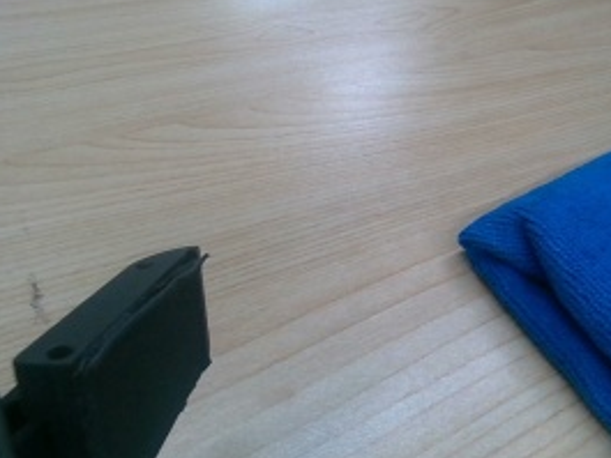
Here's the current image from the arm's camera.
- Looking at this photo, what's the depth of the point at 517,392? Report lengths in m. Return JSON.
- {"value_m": 0.146}
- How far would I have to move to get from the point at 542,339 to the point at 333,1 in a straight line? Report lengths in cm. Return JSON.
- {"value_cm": 22.8}
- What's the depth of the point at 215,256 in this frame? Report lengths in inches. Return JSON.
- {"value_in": 6.8}
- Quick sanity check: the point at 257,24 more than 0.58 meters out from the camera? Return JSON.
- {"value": false}
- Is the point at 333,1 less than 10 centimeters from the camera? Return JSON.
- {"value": false}
